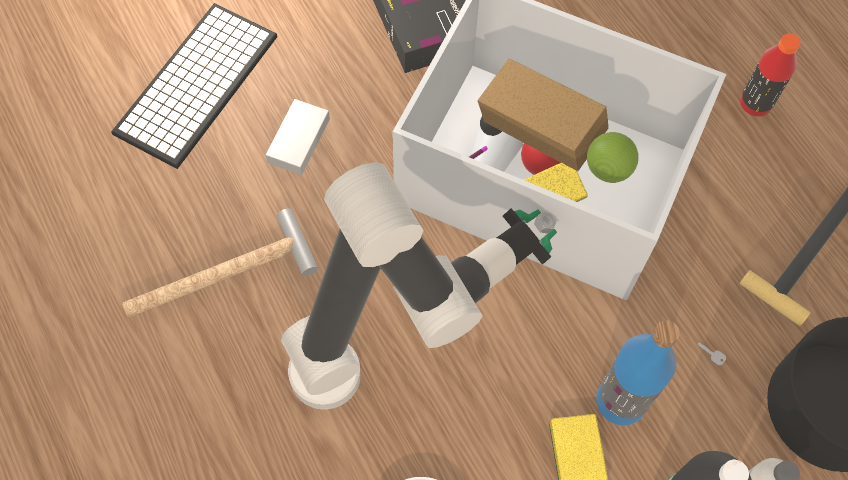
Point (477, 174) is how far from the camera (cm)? It's 149cm away.
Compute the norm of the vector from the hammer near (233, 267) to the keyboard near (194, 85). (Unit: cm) About 35cm.
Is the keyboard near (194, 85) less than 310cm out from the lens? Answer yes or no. Yes
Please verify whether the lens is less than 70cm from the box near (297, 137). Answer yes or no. No
